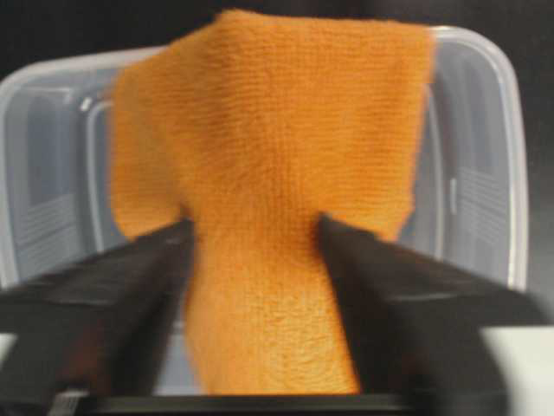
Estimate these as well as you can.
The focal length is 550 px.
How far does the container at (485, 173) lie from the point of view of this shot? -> 26.5 cm from the camera.
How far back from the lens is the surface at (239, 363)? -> 16.4 cm from the camera.
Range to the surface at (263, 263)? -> Around 16.5 cm.
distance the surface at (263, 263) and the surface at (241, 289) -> They're about 1.1 cm apart.
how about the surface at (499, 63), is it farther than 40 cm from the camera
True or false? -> False.
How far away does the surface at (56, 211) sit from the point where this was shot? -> I'd estimate 27.6 cm.
